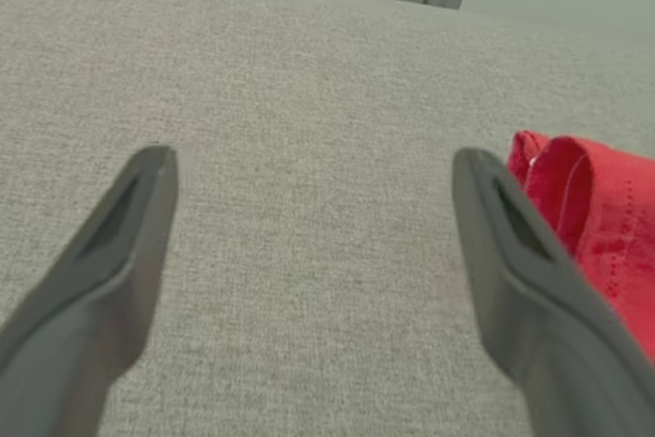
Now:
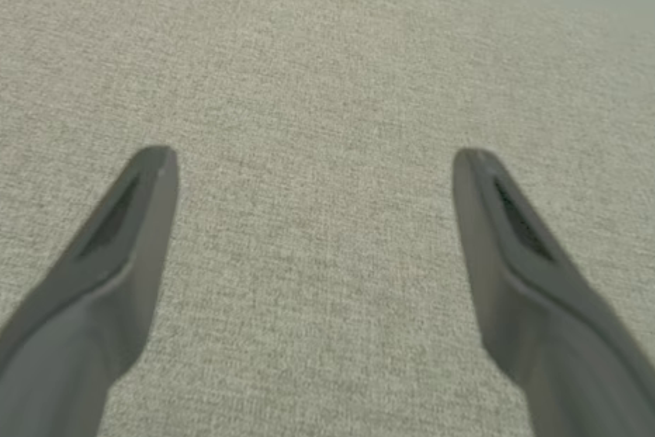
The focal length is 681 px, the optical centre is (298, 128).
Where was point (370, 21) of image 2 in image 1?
[283, 74]
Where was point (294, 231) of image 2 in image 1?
[205, 317]
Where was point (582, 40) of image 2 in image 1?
[500, 67]
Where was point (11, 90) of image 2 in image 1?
out of view
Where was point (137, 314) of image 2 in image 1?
on the gripper
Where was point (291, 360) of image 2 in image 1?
out of view
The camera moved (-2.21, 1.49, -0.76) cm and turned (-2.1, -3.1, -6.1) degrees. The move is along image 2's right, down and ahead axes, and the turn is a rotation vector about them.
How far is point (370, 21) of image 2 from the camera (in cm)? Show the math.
Match in image 1: (283, 74)
Lens distortion: small
With the camera's turn undone = (283, 74) rotated by (2.1, 3.1, 6.1) degrees = (327, 49)
Shift in x = 327 - 370 = -43 px
Pixels from centre = 327 - 298 = 29 px
Depth = (focal length × move right - pixels from centre × move ahead) / shift = (681 × (-2.21) - 29 × (-0.76)) / (-43) = (-1505.01 - (-22.04)) / (-43) = -1482.97 / (-43) = 34.5 cm
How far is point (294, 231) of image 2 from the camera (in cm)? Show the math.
Match in image 1: (205, 317)
Lens distortion: small
With the camera's turn undone = (205, 317) rotated by (2.1, 3.1, 6.1) degrees = (225, 280)
Shift in x = 225 - 294 = -69 px
Pixels from centre = 225 - 298 = -73 px
Depth = (focal length × move right - pixels from centre × move ahead) / shift = (681 × (-2.21) - (-73) × (-0.76)) / (-69) = (-1505.01 - 55.48) / (-69) = -1560.49 / (-69) = 22.6 cm
